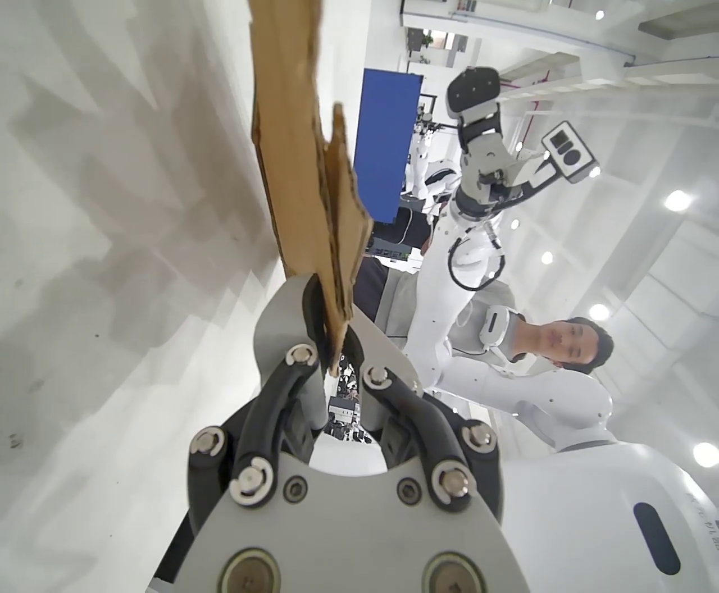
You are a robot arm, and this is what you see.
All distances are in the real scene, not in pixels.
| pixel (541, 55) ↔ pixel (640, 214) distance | 488 cm. |
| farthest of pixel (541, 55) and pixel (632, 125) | Pixel (541, 55). |
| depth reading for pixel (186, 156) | 13 cm. |
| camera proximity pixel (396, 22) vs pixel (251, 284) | Pixel (251, 284). |
